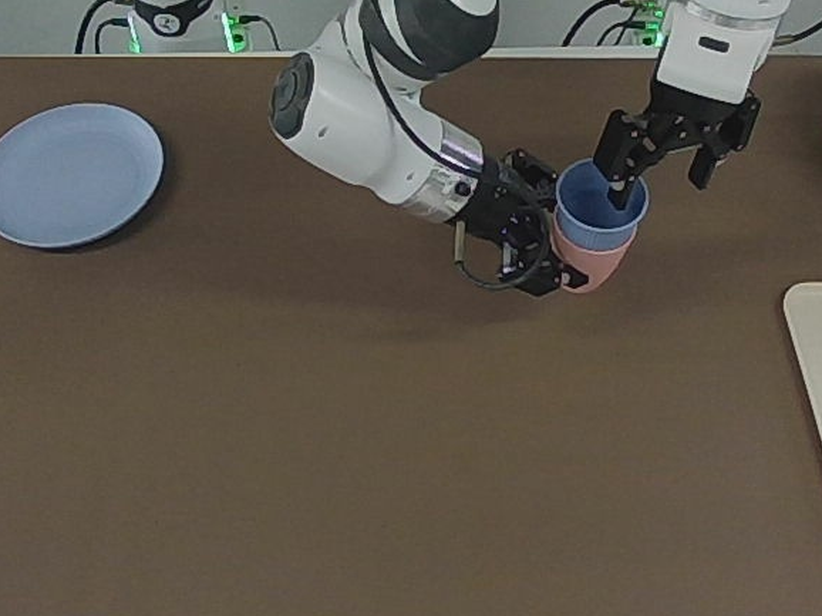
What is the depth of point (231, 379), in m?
0.948
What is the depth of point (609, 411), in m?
0.936
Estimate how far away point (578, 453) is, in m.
0.907
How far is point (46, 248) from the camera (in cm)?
104.3
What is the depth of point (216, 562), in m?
0.839
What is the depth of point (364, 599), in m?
0.823
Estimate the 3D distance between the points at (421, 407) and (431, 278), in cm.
16.4
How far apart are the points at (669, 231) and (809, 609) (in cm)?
44.1
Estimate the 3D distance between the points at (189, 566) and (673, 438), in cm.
50.2
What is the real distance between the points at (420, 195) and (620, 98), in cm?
55.5
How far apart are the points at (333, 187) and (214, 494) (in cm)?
40.5
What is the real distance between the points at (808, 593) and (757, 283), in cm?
34.5
